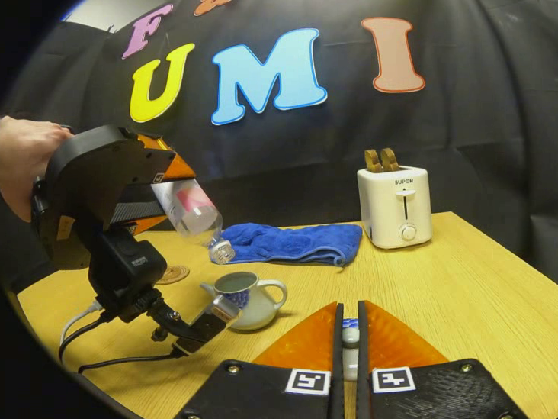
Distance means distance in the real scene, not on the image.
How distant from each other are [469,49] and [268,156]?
2.338ft

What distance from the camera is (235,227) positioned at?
0.62m

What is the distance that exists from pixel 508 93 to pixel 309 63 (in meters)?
0.57

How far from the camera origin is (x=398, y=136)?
0.56m

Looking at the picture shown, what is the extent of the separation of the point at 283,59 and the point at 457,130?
560mm

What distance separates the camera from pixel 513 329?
12.3 cm

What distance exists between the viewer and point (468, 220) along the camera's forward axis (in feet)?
1.76

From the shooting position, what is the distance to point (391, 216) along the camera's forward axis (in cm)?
40.4

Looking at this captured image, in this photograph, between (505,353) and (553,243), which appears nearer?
(505,353)

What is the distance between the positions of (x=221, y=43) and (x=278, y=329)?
2.974 feet

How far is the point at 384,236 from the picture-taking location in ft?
1.38

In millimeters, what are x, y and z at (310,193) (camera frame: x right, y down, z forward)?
(87, -50, 670)

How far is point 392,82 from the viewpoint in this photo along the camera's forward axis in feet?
1.73

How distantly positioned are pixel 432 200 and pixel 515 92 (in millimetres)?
434

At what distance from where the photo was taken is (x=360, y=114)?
22.67 inches

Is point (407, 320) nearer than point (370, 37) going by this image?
Yes

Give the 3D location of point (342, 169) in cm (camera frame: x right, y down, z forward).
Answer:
(16.9, -12.1, 62.8)

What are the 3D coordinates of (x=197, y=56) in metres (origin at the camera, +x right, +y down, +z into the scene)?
(-0.346, -0.589, 0.671)

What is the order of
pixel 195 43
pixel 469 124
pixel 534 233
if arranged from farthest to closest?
pixel 195 43 → pixel 469 124 → pixel 534 233

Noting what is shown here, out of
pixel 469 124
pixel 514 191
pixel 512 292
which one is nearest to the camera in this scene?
pixel 512 292

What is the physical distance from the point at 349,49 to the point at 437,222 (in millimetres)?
602

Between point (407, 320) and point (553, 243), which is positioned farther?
point (553, 243)

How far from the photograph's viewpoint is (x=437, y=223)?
1.608 ft
